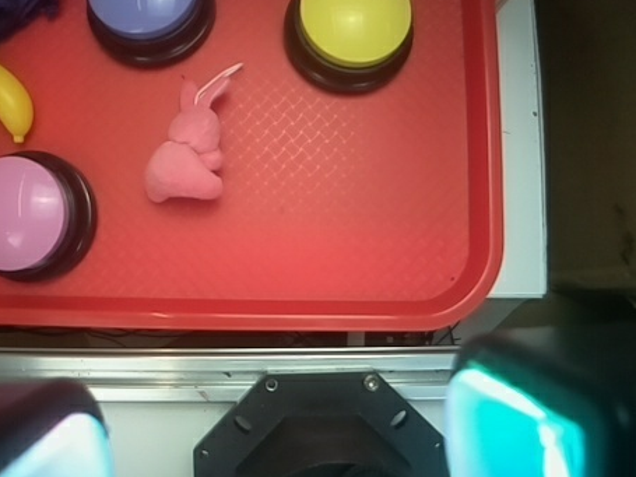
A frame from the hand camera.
> What's the depth to the red tray near x=473, y=111?
about 0.322 metres
> How far away does the surface at x=30, y=256 sit from the point where this was shot?
about 0.262 metres
> Is the surface at x=141, y=88 less than 0.6 metres out from the lens? Yes or no?
yes
> Q: distance between the red tray near x=473, y=111 and the surface at x=141, y=88?
about 0.227 metres
